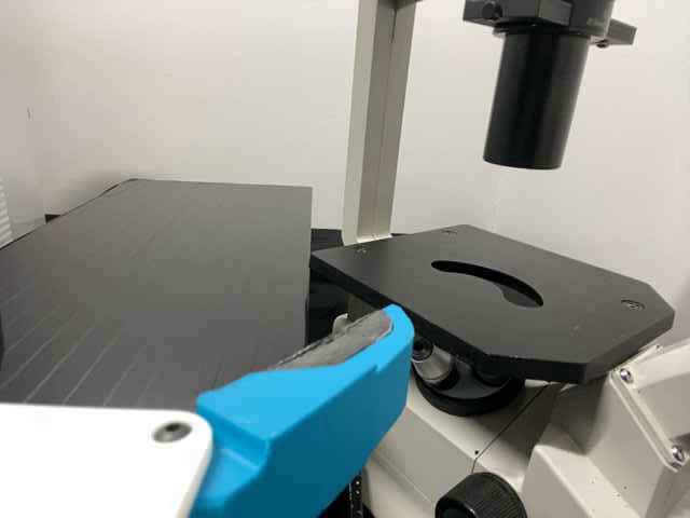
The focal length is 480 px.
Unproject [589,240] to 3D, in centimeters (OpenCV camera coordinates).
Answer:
(44.8, -3.3, 89.6)

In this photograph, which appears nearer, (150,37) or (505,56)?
(505,56)

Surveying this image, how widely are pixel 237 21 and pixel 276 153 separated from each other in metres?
0.26

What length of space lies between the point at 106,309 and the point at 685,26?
84.6 centimetres

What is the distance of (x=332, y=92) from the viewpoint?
39.62 inches

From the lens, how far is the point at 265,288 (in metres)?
0.38

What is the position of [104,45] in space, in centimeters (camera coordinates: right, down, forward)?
(-47.8, -42.1, 97.0)

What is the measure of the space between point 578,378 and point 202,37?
3.195 feet

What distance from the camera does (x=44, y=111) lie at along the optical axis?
1016 millimetres

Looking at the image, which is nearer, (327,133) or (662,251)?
(662,251)

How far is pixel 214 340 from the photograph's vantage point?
298 millimetres

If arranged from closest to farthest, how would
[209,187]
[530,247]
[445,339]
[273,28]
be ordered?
[445,339]
[530,247]
[209,187]
[273,28]

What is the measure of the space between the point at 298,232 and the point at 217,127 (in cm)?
61.1

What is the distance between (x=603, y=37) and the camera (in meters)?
0.25

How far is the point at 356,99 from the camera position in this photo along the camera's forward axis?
1.276ft

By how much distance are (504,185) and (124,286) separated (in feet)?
2.97

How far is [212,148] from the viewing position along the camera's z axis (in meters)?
1.05

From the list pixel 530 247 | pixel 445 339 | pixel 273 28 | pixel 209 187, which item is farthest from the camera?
pixel 273 28

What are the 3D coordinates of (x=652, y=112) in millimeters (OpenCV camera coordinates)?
(483, -228, 765)

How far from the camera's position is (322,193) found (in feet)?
3.55

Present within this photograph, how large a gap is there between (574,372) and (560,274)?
124 mm

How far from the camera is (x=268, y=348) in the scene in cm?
29.5

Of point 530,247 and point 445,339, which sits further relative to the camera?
point 530,247
